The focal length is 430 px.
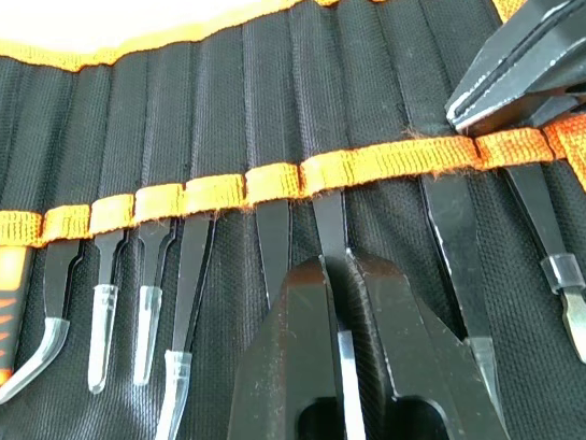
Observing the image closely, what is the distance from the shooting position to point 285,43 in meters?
0.13

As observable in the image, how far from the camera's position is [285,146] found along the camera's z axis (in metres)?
0.11

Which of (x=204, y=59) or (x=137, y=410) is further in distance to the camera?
(x=204, y=59)

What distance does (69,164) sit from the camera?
0.13 metres

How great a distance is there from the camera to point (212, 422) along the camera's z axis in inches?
3.71

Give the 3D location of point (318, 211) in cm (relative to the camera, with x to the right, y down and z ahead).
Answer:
(0.6, -0.2, 10.7)

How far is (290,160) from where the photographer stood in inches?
4.42

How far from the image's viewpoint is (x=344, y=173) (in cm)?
10.7

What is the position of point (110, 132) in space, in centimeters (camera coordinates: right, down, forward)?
(-5.7, -2.7, 13.1)

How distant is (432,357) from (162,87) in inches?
4.45

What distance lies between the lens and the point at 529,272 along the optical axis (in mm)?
94

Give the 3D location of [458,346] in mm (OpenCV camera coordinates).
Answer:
(25, 19, 64)

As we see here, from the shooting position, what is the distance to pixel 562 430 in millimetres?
80

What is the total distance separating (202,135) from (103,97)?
0.141 ft

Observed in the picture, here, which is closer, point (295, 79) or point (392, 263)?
point (392, 263)

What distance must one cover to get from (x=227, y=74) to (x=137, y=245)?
5.8 cm

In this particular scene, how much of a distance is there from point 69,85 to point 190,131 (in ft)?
0.17

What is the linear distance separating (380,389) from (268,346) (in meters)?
0.02

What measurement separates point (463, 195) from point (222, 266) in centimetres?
6.2

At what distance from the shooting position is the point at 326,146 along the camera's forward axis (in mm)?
111
